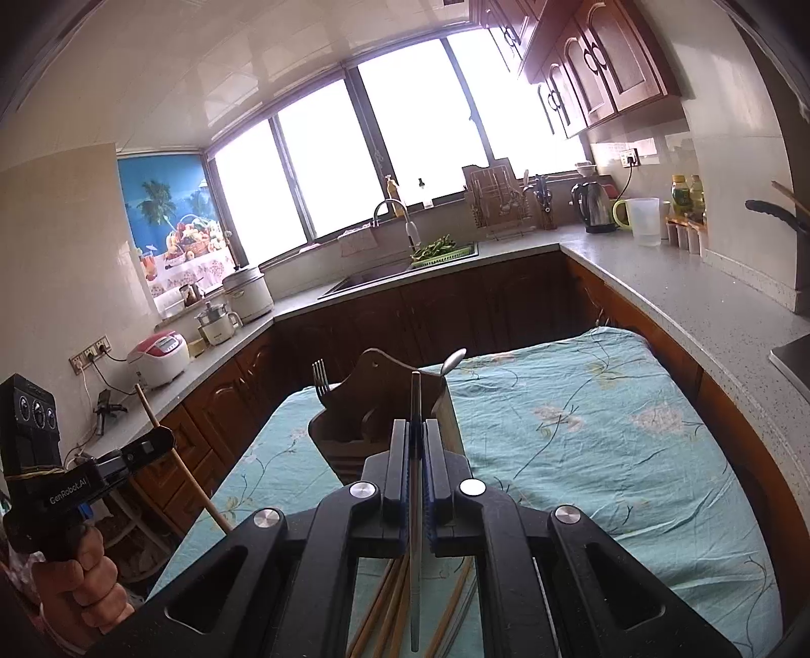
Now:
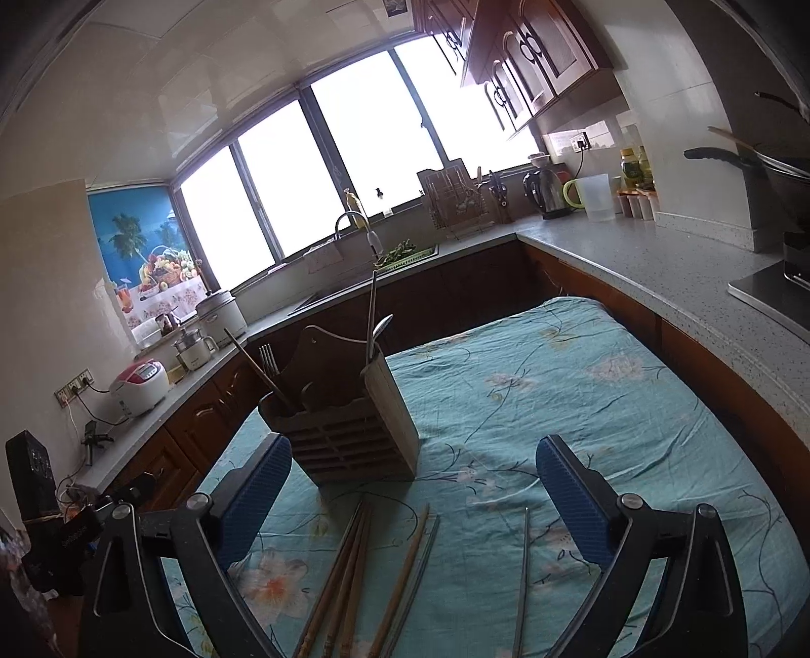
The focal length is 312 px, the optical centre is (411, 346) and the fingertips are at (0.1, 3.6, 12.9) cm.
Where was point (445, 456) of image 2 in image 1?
[494, 490]
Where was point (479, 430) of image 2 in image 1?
[527, 467]
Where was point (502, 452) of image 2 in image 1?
[550, 494]
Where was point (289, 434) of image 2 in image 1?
[340, 457]
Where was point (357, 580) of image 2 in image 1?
[403, 608]
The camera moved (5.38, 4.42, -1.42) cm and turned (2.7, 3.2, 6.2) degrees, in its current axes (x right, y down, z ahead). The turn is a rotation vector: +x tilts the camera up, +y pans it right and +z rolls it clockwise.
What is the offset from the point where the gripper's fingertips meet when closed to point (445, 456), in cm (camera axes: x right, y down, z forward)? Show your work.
Same point in image 1: (494, 490)
Lens distortion: too large to triangulate
Depth by eye ≈ 31.7 cm
Right of the camera ≈ 3.7 cm
Down from the camera ≈ 11.8 cm
Offset = (right, down, depth) - fingertips = (3.7, 11.8, 31.7) - (0.1, 3.6, 12.9) = (3.6, 8.2, 18.8) cm
Between the fingers? no
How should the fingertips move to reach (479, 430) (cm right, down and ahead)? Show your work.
Same point in image 1: (527, 467)
Lens distortion: too large to triangulate
Depth by eye ≈ 33.3 cm
Right of the camera ≈ 7.6 cm
Down from the camera ≈ 9.3 cm
Offset = (right, down, depth) - fingertips = (7.6, 9.3, 33.3) - (0.1, 3.6, 12.9) = (7.5, 5.7, 20.4) cm
Between the fingers? no
